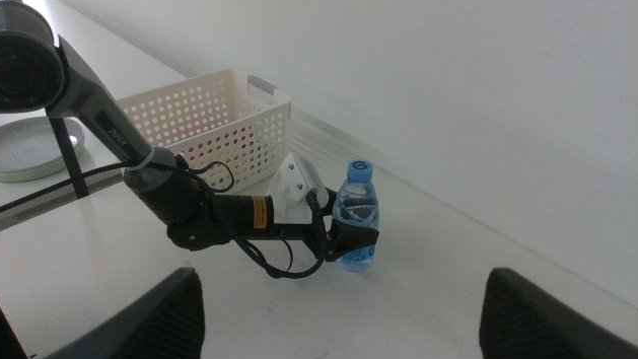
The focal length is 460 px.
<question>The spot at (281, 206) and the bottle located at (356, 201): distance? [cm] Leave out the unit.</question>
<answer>9.8</answer>
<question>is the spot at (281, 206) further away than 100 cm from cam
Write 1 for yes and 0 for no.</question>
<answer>0</answer>
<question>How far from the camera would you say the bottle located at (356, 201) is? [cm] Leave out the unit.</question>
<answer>57.4</answer>
